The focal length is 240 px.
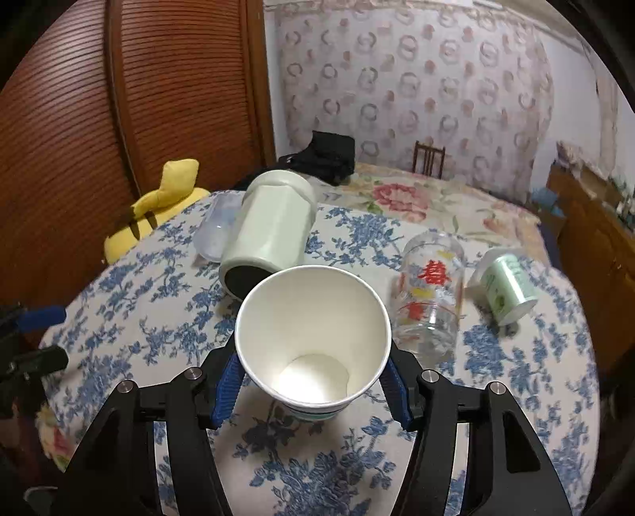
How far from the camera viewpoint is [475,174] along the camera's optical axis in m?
1.51

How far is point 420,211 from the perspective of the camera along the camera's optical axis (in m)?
0.90

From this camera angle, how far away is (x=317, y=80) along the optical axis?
1604 millimetres

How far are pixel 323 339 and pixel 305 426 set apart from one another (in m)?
0.07

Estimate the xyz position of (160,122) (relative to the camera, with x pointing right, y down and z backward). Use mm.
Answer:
(-544, -509, -653)

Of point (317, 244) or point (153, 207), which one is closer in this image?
point (317, 244)

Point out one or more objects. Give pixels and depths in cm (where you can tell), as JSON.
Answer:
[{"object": "floral bedspread", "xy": [318, 476]}, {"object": "upright paper cup", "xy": [314, 334], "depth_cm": 13.9}]

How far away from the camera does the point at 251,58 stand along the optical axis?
874 mm

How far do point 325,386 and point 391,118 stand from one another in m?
1.98

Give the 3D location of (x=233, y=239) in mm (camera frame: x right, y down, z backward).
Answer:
(-67, -21, -203)

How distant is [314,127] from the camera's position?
189.6cm

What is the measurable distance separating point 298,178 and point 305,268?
0.17 metres

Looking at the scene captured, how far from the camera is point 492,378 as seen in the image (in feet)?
0.49

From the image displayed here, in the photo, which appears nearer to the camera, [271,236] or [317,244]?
[271,236]

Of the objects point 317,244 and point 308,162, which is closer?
point 317,244

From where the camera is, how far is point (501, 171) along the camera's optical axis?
1.36 metres

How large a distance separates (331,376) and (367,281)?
0.13 m

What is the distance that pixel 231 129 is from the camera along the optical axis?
0.99 meters
